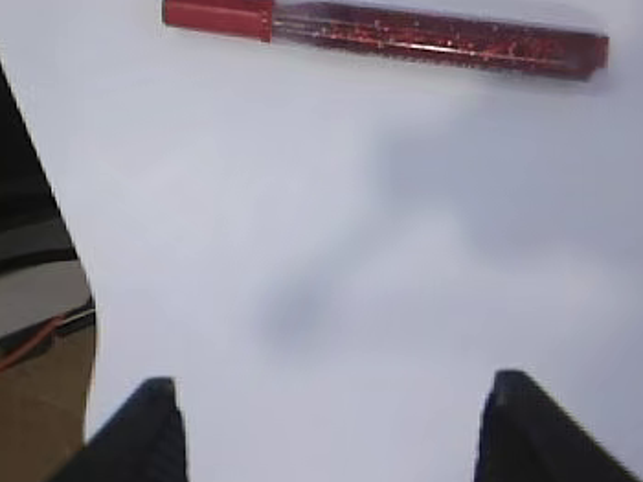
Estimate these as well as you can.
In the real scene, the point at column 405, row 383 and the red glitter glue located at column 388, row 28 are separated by 11.1 centimeters, point to point.
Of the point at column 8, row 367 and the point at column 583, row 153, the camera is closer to the point at column 583, row 153.
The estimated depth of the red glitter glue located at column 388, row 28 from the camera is 25.9 centimeters.
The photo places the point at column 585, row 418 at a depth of 28.6 centimeters.
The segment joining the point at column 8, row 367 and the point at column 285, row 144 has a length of 86.4 centimeters.
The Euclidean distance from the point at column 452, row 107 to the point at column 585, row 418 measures 10.7 centimeters.
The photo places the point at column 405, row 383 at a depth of 28.9 centimeters.
